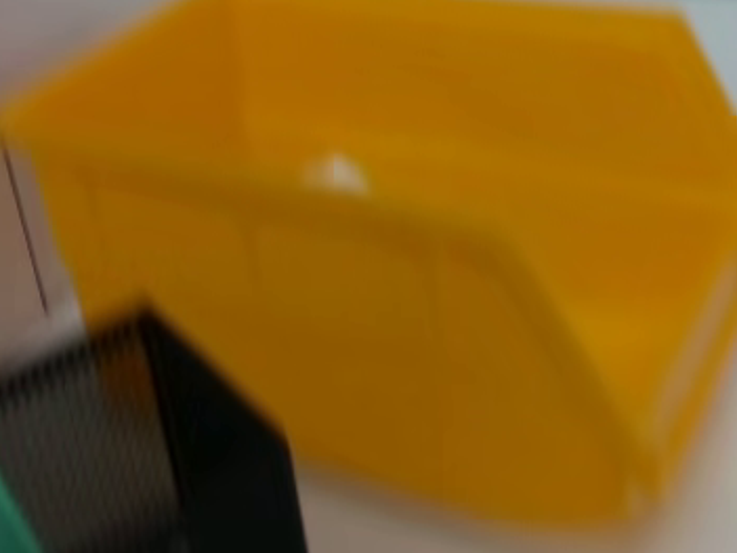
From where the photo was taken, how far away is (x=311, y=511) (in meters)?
0.408

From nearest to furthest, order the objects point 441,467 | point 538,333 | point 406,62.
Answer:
1. point 538,333
2. point 441,467
3. point 406,62

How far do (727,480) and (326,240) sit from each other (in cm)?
15.1

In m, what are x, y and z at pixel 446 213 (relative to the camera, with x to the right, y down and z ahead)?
(0.020, -0.016, 0.325)

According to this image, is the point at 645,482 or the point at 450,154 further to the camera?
the point at 450,154

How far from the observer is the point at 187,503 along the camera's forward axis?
0.265 meters

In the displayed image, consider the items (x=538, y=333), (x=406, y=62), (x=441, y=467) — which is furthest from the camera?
(x=406, y=62)

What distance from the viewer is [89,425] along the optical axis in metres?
0.321

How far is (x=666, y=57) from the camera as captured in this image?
1.342 ft

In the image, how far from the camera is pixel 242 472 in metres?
0.269

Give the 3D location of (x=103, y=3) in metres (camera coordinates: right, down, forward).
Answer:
(-0.106, -0.109, 0.505)

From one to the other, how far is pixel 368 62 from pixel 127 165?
12.4 cm

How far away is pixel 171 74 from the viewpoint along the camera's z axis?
18.05 inches

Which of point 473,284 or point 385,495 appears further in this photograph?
point 385,495

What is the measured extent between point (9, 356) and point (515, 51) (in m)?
0.227

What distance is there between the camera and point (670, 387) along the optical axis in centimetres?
35.5

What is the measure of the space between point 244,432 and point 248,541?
0.076 feet

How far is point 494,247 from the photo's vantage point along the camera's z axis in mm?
323

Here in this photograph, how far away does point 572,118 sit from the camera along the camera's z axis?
1.438ft

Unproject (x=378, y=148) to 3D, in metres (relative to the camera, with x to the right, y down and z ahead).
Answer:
(0.004, -0.048, 0.481)

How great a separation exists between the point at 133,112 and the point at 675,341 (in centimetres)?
20.1

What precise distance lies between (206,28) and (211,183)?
12.9 cm

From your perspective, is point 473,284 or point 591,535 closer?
point 473,284
